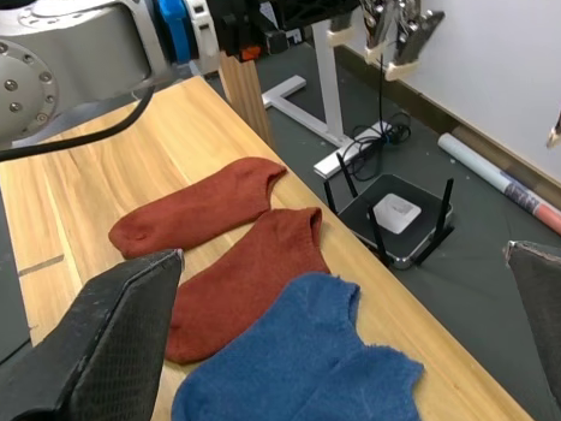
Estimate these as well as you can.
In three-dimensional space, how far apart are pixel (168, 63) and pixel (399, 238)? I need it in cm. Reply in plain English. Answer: Roughly 85.7 centimeters.
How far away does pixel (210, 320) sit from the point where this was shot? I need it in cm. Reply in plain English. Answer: Roughly 39.0 centimeters.
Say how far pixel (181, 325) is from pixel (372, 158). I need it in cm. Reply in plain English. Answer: I get 102.2 centimeters.
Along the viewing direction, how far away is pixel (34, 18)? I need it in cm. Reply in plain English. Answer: About 24.3 centimeters.
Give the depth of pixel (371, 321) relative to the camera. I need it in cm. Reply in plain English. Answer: Looks like 37.1 centimeters.
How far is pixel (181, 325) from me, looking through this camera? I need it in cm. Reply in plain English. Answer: Approximately 39.0 centimeters.
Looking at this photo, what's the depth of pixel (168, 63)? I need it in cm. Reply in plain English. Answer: The depth is 27.4 centimeters.
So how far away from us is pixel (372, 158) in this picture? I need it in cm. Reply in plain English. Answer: That's 132.1 centimeters.
